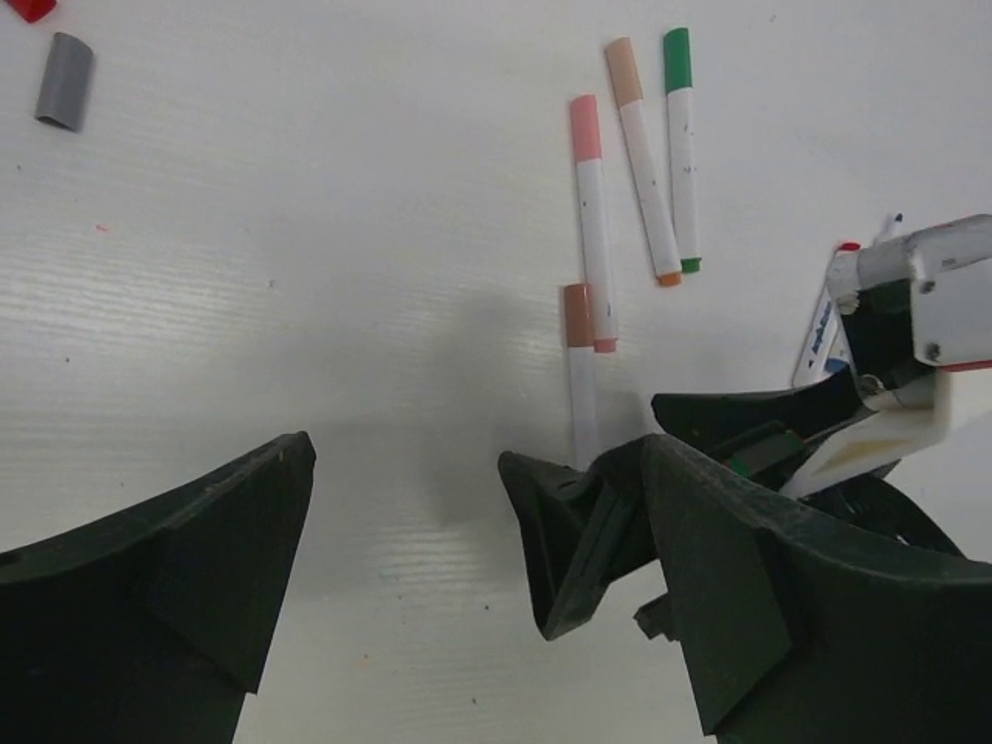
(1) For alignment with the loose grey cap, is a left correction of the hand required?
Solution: Yep.
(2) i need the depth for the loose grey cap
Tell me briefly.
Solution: Close to 8.3 in.
